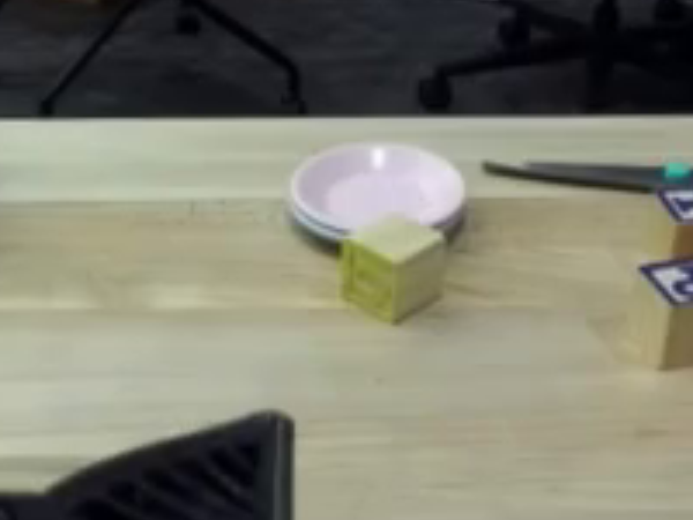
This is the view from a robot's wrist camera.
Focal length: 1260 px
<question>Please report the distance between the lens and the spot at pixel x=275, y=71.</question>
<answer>2.902 metres.</answer>
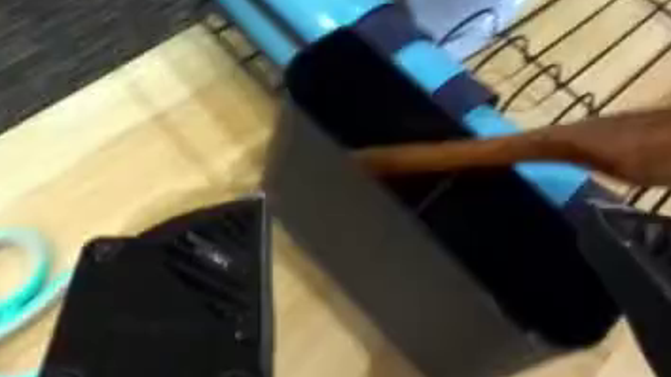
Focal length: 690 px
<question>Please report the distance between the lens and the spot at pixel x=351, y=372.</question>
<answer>0.358 metres.</answer>
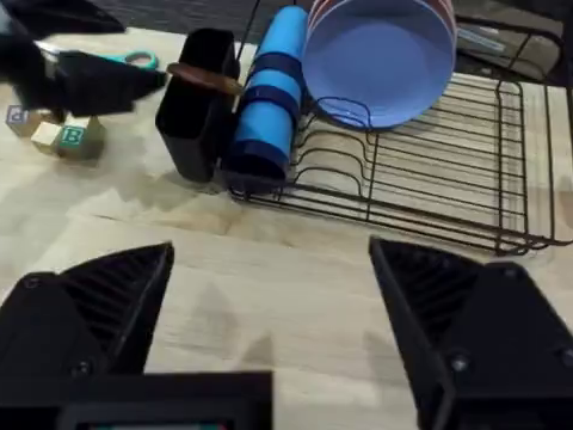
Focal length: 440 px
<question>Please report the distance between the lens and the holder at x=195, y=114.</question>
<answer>0.518 metres.</answer>
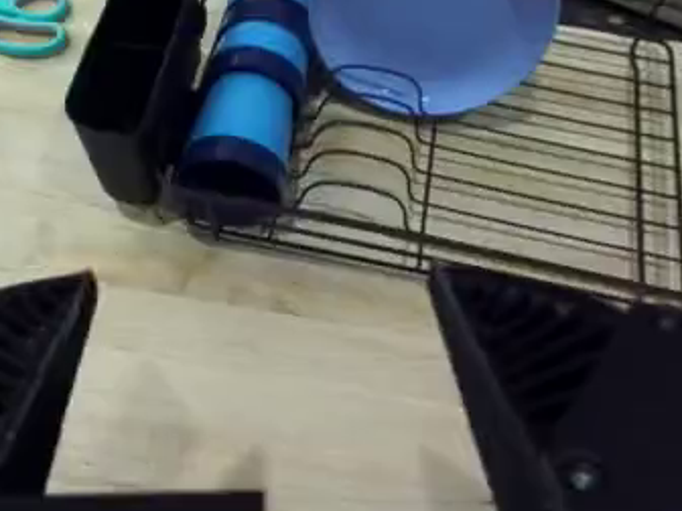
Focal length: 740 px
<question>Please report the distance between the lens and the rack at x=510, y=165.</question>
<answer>0.615 metres.</answer>
